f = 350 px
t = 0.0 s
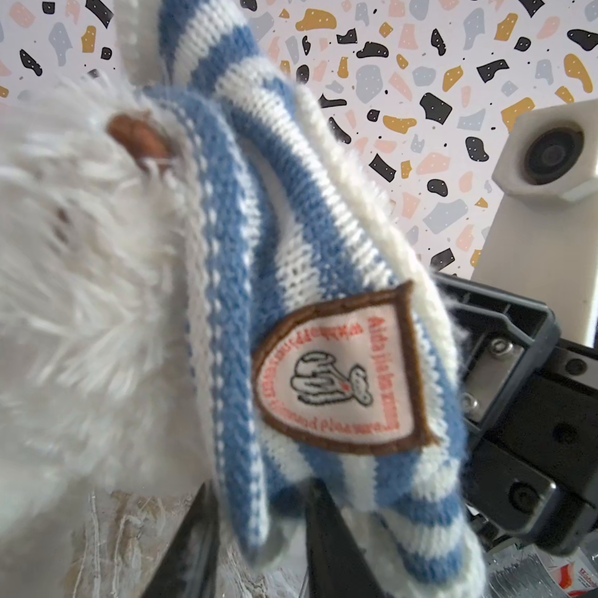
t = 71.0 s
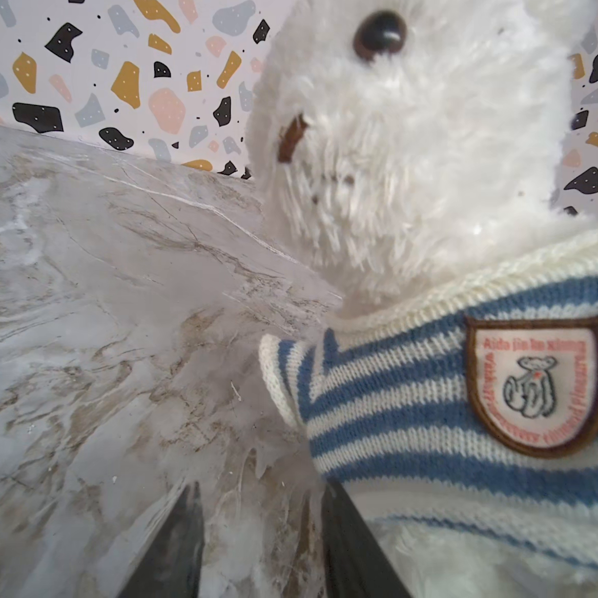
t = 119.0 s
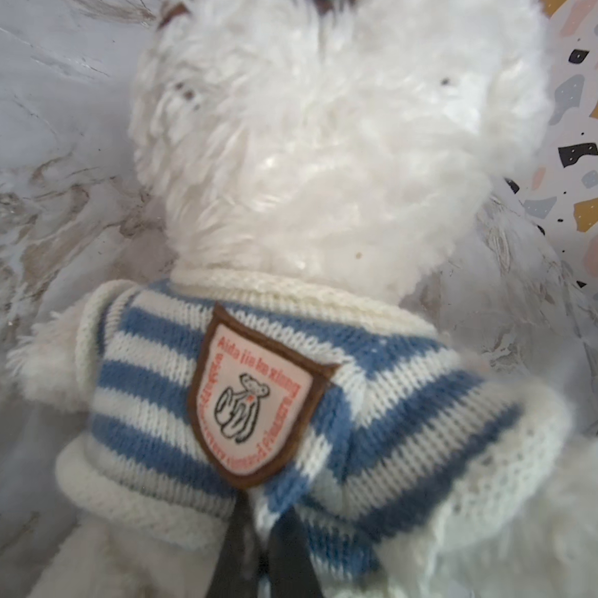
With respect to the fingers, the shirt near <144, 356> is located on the left.
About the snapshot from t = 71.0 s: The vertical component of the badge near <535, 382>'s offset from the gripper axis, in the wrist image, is 2.9 cm up.
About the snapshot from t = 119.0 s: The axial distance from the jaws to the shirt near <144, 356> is 2.0 cm.
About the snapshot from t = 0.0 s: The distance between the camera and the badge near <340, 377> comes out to 7.0 cm.
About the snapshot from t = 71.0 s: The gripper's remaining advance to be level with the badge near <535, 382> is 1.3 cm.
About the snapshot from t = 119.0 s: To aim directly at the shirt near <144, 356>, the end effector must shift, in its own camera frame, up.
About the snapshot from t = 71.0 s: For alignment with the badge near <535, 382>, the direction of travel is right.
